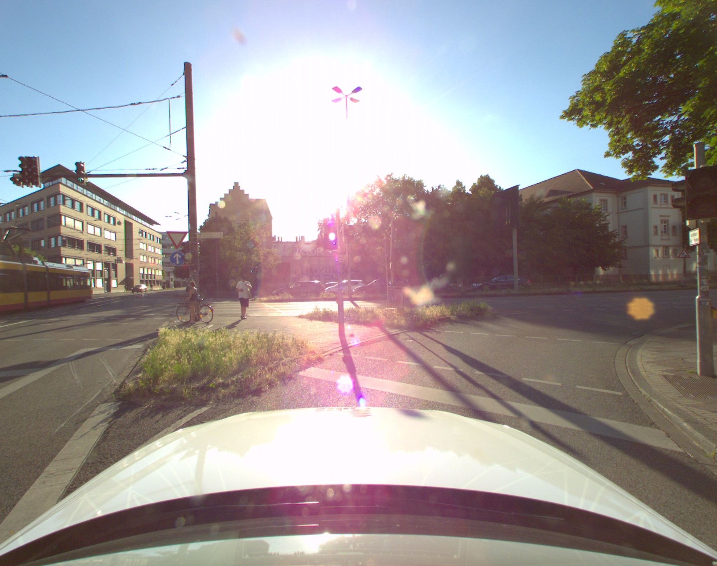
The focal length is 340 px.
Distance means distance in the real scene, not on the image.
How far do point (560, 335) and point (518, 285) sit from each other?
1634cm

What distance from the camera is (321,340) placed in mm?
8528

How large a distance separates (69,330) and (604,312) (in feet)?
65.8

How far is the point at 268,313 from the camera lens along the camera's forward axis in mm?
16110

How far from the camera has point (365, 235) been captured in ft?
139

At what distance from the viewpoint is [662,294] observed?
867 inches

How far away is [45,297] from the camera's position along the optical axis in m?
22.2

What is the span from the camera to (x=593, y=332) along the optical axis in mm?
10126

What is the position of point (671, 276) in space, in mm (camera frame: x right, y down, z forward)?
(40739, -921, 47401)

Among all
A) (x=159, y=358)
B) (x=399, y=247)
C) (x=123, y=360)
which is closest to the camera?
(x=159, y=358)

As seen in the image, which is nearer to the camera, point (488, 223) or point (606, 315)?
point (606, 315)

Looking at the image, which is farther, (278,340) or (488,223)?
(488,223)

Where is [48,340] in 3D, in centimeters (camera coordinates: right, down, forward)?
(-871, 160, 907)

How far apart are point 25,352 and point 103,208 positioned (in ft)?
263

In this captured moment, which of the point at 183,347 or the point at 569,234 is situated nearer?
the point at 183,347

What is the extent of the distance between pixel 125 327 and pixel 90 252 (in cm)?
6869

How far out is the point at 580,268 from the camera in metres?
51.6

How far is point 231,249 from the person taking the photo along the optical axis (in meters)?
46.3

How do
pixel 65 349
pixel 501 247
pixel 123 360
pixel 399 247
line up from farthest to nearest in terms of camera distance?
pixel 399 247 > pixel 501 247 > pixel 65 349 > pixel 123 360

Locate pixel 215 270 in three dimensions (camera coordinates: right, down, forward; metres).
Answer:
(-19.27, -1.61, 44.48)

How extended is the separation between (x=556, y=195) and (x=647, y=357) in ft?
188

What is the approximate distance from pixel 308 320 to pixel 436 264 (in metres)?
29.5

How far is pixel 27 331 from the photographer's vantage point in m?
11.0
